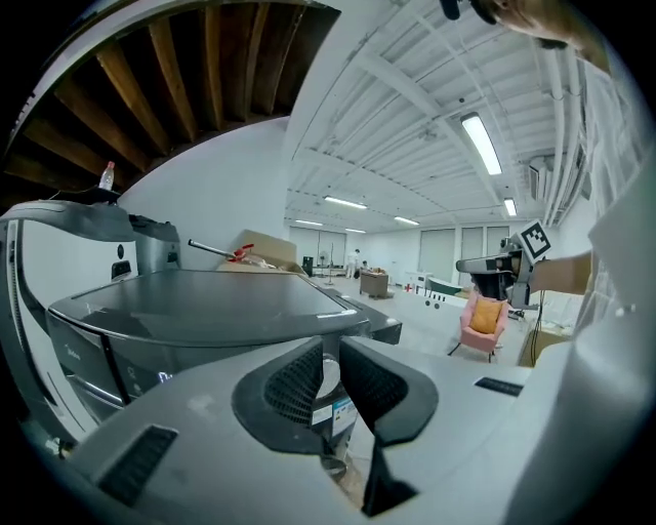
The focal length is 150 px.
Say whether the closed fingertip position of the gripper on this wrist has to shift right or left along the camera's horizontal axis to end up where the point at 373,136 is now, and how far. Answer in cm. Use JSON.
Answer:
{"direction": "right", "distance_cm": 56.3}

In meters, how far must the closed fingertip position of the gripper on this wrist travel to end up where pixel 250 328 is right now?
0.130

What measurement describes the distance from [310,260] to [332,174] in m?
3.698

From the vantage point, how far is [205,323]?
0.160 metres

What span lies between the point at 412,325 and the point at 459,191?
9.706 ft

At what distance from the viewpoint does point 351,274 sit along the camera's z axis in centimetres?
561.4

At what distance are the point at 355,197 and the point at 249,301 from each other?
407.9 centimetres

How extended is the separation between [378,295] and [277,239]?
135.01 inches

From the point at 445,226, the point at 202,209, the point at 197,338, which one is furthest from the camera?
the point at 445,226

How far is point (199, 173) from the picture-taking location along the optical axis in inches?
42.24

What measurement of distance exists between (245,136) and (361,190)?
2725 millimetres

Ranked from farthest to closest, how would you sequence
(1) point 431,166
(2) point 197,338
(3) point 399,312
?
(3) point 399,312, (1) point 431,166, (2) point 197,338

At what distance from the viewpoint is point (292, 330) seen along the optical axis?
0.186 metres

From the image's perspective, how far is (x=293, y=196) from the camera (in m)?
4.137

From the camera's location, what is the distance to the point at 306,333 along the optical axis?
185 mm

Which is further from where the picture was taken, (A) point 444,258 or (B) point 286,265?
(A) point 444,258

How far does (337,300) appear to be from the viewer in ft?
1.095

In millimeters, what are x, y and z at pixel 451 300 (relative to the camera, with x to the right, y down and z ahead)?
(2119, 694, 2264)

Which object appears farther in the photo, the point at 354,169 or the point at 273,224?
the point at 354,169

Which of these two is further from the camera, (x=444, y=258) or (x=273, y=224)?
(x=444, y=258)

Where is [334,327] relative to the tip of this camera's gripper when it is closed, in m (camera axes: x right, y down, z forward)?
(-0.002, 0.041, 0.100)

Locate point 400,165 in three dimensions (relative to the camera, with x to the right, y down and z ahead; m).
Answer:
(1.175, -1.621, 2.237)

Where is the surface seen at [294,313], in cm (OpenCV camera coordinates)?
(-5.9, 8.5, 24.3)

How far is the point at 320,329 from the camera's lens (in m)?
0.198

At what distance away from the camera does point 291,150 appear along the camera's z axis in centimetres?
176.8

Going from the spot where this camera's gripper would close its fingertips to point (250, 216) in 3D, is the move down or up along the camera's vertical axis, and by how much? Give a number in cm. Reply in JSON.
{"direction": "up", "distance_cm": 49.9}

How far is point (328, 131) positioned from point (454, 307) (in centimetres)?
323.2
